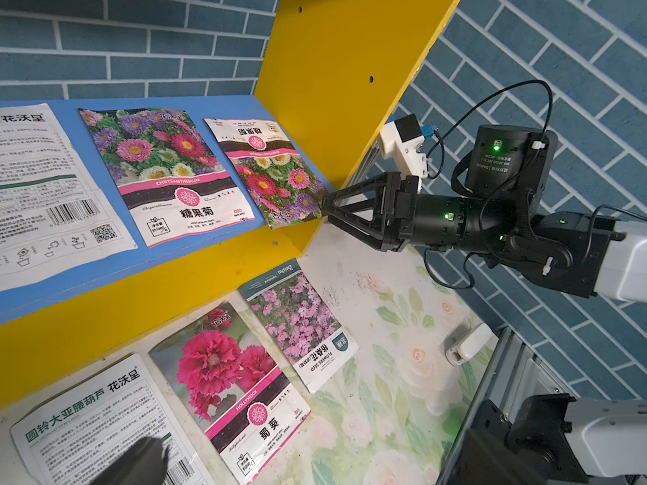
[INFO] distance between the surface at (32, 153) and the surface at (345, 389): 418 millimeters.
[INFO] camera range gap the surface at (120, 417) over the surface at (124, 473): 230 millimeters.
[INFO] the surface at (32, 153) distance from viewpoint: 263 millimeters.
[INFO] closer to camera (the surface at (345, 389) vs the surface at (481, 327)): The surface at (345, 389).
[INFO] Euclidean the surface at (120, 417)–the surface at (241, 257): 236 millimeters.
